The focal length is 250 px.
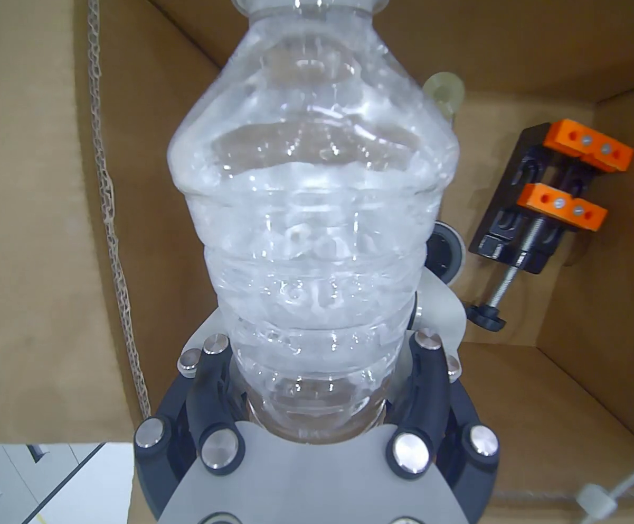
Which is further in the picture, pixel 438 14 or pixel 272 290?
pixel 438 14

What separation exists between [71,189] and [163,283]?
61 mm

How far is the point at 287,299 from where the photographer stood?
6.8 centimetres

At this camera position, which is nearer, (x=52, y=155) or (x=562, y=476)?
(x=52, y=155)

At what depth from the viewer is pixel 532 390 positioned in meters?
0.188

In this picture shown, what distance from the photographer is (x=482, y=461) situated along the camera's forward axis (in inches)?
2.43

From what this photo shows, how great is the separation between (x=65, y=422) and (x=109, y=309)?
6.9cm

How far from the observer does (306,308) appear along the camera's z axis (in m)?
0.068

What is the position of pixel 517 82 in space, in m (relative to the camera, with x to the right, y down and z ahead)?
(0.150, -0.133, 0.177)

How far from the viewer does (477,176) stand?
219mm

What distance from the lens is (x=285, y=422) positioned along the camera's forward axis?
0.082 meters

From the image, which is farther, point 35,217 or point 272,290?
point 35,217

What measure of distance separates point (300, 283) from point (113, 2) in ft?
0.458

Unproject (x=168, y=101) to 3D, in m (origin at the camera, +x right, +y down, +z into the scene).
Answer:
(-0.079, -0.083, 0.129)

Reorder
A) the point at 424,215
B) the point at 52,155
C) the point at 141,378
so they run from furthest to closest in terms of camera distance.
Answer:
the point at 141,378 → the point at 52,155 → the point at 424,215

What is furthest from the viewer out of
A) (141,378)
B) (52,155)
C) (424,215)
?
(141,378)

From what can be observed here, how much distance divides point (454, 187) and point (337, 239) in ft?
0.689

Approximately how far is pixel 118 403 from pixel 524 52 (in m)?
0.302

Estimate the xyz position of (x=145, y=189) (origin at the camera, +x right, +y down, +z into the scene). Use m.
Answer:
(-0.084, -0.034, 0.121)

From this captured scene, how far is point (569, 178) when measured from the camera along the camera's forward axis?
0.579 feet

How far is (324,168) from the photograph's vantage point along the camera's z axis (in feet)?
0.181

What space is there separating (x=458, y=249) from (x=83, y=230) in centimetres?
20.6

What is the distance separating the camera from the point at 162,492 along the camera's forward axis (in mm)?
60
